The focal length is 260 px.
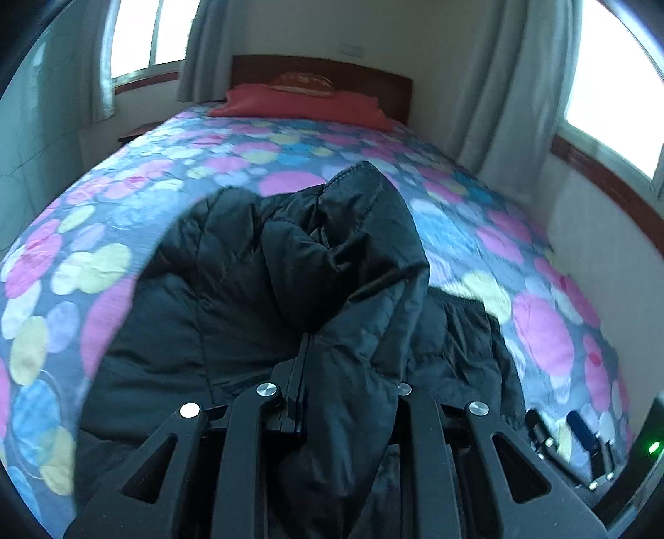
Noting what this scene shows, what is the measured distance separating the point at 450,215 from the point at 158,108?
199.7cm

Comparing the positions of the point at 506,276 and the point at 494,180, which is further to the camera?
the point at 494,180

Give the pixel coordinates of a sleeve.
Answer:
(357, 257)

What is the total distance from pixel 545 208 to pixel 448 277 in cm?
56.6

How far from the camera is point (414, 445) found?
51 mm

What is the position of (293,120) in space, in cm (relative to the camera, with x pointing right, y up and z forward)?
(-20.0, 72.7, 101.2)

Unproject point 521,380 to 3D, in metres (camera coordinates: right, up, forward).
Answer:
(0.248, -0.140, 0.253)

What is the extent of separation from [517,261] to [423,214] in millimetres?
242

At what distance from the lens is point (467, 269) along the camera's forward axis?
39.8cm

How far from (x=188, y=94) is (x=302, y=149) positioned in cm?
123.8

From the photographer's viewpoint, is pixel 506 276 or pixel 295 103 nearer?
pixel 506 276

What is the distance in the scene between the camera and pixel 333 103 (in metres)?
1.122

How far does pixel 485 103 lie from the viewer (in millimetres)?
605

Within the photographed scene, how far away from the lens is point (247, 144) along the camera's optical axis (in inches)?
26.47

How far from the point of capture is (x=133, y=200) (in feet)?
1.237

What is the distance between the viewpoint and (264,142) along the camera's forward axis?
701mm

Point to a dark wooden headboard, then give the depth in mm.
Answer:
(386, 83), 1332 mm

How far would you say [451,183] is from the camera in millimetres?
733

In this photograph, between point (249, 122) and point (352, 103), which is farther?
point (352, 103)
